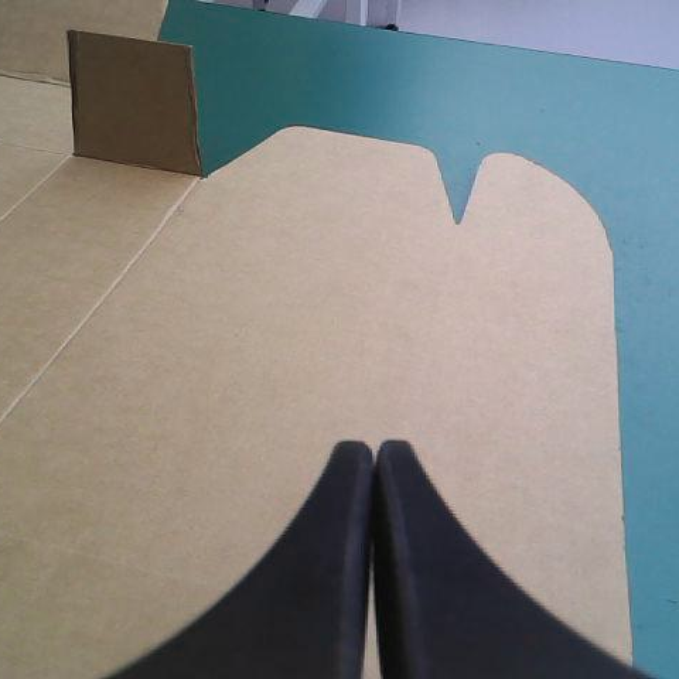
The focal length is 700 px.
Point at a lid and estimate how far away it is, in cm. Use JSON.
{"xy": [335, 324], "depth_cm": 38.7}
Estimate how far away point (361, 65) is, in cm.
65.5
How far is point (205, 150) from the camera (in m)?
0.522
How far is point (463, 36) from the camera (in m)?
0.744
